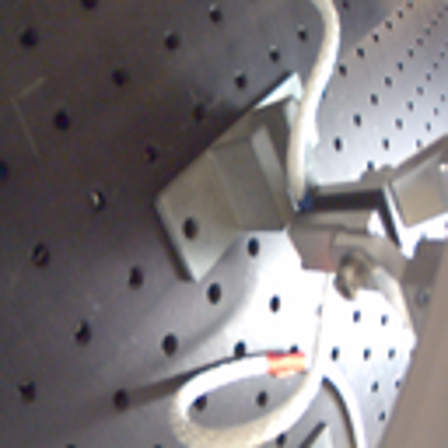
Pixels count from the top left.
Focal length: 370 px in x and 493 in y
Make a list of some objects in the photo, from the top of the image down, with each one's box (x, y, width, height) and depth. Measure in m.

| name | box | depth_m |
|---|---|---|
| metal bracket | [158, 74, 143, 206] | 0.139 |
| white cable | [326, 360, 42, 88] | 0.191 |

